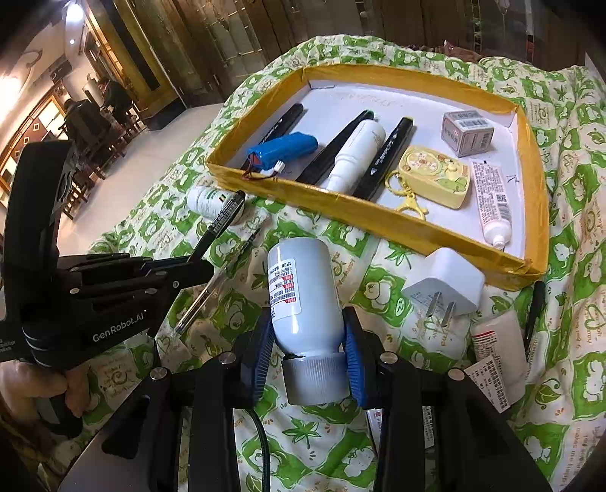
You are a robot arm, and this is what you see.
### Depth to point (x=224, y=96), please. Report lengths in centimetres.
164.2 cm

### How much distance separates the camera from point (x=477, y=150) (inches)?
6.7 in

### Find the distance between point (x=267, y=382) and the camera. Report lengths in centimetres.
14.1 cm

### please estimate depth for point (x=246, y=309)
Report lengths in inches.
6.8 in

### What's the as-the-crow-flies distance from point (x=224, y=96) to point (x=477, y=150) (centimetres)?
216.8 cm

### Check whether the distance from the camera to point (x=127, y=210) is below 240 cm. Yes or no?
Yes

